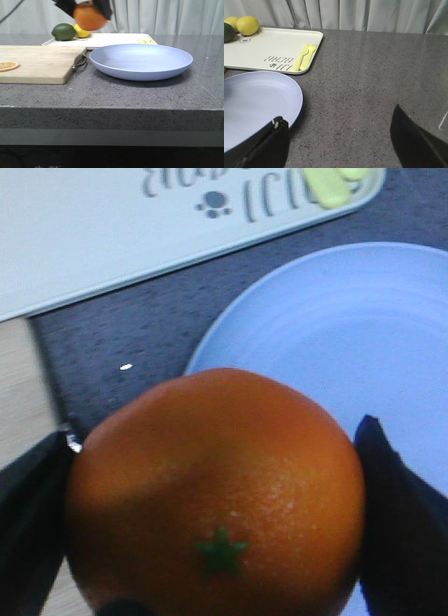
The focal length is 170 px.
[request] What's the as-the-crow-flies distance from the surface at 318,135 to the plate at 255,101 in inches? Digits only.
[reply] 6.7
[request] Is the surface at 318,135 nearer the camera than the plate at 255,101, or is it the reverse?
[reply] surface at 318,135
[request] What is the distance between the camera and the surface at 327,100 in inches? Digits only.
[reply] 15.6
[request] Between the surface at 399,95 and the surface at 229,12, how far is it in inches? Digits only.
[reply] 29.4
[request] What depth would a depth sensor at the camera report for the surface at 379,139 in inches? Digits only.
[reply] 12.5
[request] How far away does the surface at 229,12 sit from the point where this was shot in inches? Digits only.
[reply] 28.7
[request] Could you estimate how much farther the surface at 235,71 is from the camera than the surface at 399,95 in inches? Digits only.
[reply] 2.9
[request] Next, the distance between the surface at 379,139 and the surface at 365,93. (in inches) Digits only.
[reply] 4.8
